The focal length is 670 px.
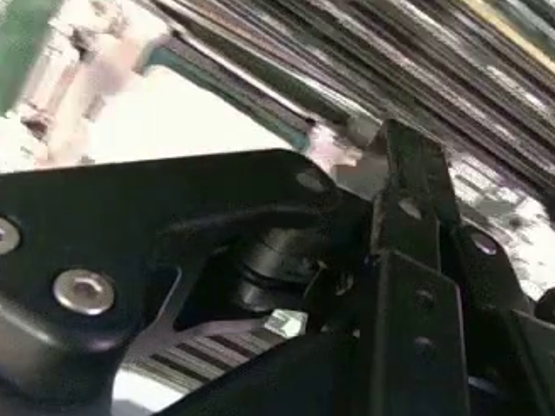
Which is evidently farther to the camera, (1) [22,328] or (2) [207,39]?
(2) [207,39]

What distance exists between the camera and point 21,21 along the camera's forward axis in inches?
6.42

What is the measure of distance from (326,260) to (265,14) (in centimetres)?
6.5

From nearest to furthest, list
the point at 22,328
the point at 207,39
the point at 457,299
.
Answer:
1. the point at 22,328
2. the point at 457,299
3. the point at 207,39

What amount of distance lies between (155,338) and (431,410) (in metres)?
0.043

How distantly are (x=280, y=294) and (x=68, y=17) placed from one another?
3.38 inches

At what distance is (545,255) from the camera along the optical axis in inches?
7.09

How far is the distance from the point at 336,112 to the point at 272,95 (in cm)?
1.6

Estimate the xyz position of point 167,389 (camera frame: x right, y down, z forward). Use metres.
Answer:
(-0.037, 0.061, 0.233)

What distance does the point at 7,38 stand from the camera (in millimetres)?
166

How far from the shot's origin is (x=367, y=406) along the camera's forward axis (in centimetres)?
7.1

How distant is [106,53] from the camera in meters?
0.157

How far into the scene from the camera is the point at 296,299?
113 mm

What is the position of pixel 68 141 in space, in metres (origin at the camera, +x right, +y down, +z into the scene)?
(-0.051, -0.017, 0.173)

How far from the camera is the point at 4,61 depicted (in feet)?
0.558

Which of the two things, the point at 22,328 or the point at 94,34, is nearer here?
the point at 22,328

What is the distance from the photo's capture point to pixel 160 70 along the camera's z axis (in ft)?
0.516

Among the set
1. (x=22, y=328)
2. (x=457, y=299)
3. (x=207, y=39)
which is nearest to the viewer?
(x=22, y=328)

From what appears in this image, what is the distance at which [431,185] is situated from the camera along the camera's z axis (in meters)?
0.134

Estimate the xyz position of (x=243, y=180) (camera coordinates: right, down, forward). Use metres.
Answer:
(-0.005, -0.004, 0.104)

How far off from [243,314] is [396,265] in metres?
0.028

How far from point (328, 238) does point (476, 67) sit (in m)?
0.065

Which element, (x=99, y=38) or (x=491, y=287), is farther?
(x=99, y=38)
